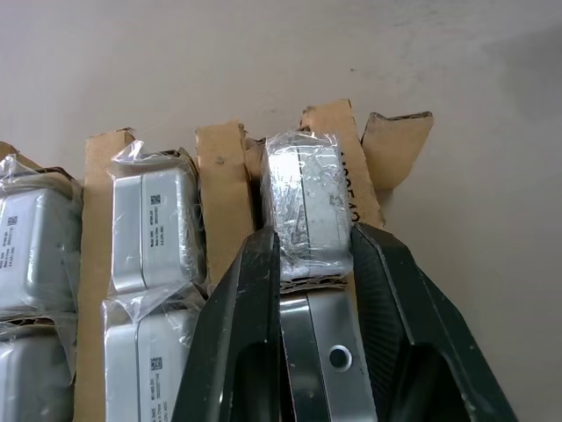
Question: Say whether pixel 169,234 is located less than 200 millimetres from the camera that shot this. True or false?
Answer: true

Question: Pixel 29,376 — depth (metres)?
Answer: 0.099 metres

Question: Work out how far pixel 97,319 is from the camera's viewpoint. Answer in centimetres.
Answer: 10.7 centimetres

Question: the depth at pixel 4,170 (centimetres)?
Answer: 11.5 centimetres

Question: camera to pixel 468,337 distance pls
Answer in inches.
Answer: 2.4 inches

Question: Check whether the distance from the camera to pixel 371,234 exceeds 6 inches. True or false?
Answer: false

